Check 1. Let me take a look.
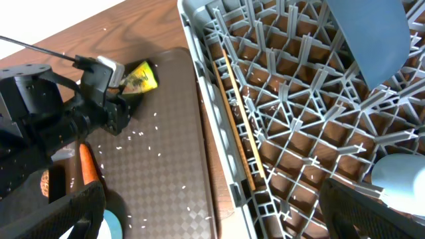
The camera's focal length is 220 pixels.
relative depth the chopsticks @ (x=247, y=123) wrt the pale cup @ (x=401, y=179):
134 mm
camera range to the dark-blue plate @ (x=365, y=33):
193 mm
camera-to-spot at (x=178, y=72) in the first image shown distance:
450 mm
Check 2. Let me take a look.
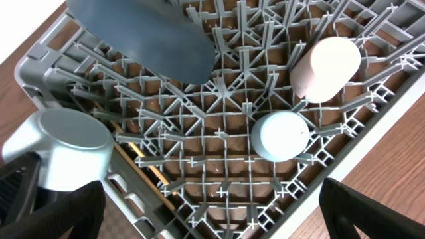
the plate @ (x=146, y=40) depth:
220 mm
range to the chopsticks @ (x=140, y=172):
368 mm
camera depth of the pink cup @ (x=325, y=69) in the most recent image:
261 mm
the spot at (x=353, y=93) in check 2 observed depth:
341 mm
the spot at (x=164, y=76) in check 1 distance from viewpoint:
459 mm
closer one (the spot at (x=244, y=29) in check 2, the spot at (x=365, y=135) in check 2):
the spot at (x=365, y=135) in check 2
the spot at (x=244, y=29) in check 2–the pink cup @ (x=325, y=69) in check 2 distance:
168 mm
